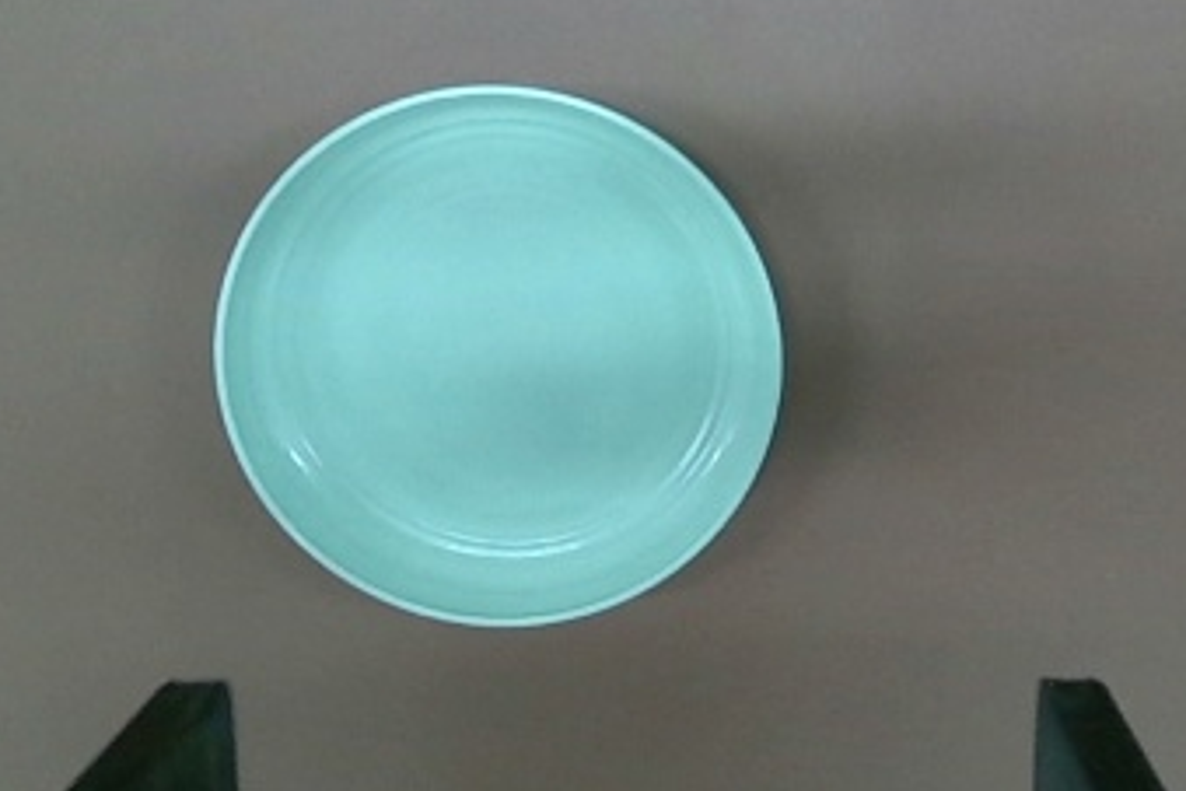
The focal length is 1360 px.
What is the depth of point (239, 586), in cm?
51.4
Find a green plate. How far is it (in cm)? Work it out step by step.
Pixel: (498, 341)
Endpoints: (218, 357), (778, 357)
Apparent size = 778 - 218 = 560 px
True size ≈ 19.7 cm
Distance from the camera = focal length × true size / apparent size = 1360 × 19.7 / 560 = 47.8 cm
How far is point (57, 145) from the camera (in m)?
0.481
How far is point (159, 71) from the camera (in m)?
0.478
